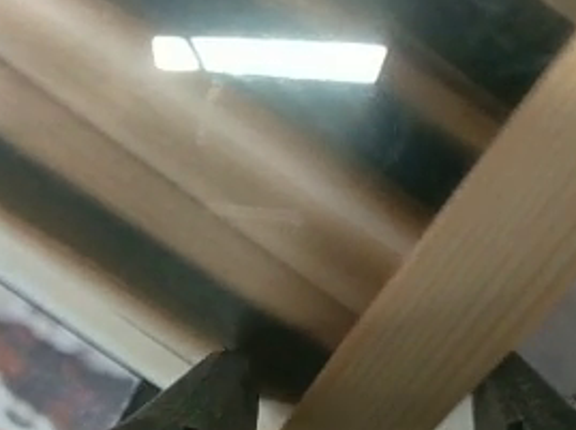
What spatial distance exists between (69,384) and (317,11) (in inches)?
3.89

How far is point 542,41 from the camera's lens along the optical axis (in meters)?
0.11

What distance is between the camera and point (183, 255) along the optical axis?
0.15 meters

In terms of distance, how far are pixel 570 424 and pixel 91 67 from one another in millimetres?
91

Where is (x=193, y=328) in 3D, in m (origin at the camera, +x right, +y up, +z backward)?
(-0.017, -0.021, -0.156)

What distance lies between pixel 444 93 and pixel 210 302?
0.06 metres

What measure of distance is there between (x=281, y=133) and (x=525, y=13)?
0.136ft

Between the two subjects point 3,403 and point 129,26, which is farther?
point 3,403

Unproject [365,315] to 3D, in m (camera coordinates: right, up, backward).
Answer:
(0.013, -0.017, -0.137)

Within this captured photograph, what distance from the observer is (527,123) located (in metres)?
0.12

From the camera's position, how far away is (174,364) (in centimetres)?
16.1

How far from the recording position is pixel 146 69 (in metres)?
0.14

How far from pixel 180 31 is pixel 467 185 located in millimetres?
49

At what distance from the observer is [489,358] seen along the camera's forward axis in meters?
0.13

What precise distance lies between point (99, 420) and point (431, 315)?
0.08 meters

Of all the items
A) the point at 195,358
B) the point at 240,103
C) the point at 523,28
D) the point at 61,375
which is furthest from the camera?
the point at 61,375

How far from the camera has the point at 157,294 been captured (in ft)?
0.51

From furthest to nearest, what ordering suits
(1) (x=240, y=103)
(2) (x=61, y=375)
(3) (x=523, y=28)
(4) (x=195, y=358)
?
(2) (x=61, y=375), (4) (x=195, y=358), (1) (x=240, y=103), (3) (x=523, y=28)

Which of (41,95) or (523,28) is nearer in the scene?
(523,28)

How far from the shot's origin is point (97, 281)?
16.0cm

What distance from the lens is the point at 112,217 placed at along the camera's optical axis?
152 mm

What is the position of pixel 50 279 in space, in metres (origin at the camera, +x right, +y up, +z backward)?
(-0.044, -0.012, -0.165)

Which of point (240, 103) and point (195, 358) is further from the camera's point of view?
point (195, 358)
